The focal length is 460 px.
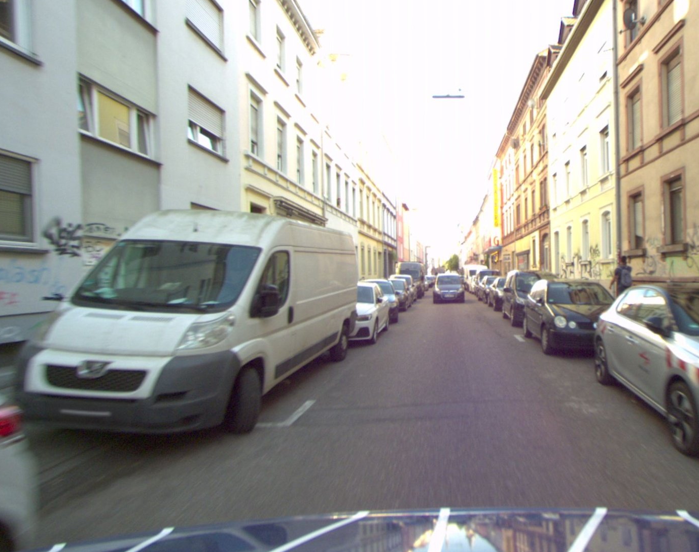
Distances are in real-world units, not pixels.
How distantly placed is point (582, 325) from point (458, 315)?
10367 millimetres

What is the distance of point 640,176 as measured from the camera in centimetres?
1291

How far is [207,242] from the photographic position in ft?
19.2

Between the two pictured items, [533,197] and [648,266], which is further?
[533,197]

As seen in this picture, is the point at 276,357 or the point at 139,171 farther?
the point at 139,171

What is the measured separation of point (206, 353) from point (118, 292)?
1.47 metres

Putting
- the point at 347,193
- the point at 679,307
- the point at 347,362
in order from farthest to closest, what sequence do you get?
the point at 347,193, the point at 347,362, the point at 679,307

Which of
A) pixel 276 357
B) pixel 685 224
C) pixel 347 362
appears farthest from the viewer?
pixel 685 224

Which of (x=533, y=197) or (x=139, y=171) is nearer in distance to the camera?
(x=139, y=171)

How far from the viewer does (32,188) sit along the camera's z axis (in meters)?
7.53

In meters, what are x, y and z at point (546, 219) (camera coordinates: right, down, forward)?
(12.10, -3.48, 26.42)

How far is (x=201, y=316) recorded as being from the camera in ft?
16.8

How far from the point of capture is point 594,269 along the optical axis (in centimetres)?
1753

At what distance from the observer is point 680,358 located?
11.8 ft

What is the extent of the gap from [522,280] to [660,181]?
486cm

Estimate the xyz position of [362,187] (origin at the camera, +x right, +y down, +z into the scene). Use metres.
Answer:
(1.15, -6.05, 32.16)

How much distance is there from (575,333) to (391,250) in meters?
39.0

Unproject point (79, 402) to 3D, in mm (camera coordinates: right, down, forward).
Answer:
(-2240, 1094, 4557)

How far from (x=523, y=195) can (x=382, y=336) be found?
2683 cm

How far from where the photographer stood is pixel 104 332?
4.98 metres

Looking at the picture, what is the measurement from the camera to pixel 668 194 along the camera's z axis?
11293 mm

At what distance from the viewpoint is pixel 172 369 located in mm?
4627

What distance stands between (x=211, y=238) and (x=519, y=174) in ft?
117
